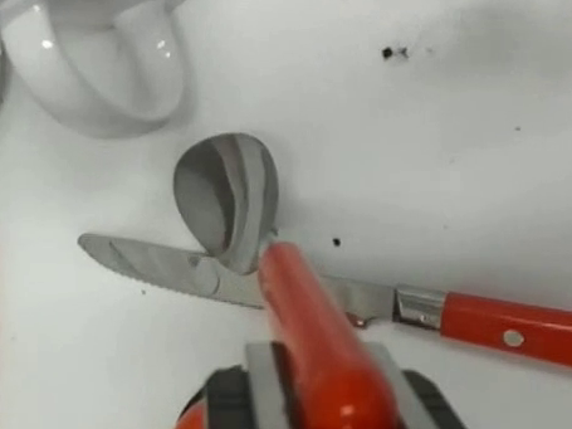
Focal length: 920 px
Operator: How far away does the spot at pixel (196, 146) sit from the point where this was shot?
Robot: Approx. 0.304 m.
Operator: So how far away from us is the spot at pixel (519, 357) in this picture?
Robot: Approx. 0.286 m.
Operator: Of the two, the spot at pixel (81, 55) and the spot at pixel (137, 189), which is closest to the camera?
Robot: The spot at pixel (81, 55).
